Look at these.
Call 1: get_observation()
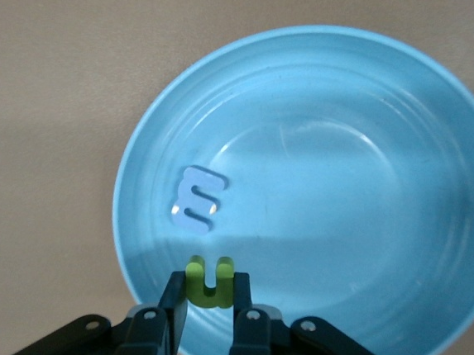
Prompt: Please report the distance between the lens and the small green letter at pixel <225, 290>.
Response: Roughly 15.0 cm.

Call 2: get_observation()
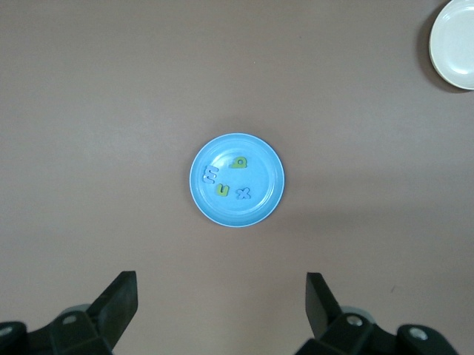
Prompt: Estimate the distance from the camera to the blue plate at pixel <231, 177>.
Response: Roughly 62.3 cm.

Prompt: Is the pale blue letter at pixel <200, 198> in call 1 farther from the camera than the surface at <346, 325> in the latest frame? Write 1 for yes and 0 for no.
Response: 1

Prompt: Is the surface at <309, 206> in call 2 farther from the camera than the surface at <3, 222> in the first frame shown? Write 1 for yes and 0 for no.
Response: 1

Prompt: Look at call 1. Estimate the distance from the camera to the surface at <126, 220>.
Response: Roughly 17.4 cm.

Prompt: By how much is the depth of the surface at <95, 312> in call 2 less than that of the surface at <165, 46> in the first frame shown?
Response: 5.9 cm.

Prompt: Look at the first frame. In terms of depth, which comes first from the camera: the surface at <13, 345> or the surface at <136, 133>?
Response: The surface at <136, 133>.

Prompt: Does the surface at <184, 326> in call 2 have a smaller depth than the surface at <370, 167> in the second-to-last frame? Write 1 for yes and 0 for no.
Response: 0

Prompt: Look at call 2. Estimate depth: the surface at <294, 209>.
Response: Roughly 63.7 cm.

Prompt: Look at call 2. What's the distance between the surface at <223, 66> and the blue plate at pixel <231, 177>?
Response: Roughly 23.9 cm.

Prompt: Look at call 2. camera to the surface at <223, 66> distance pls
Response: Roughly 61.0 cm.

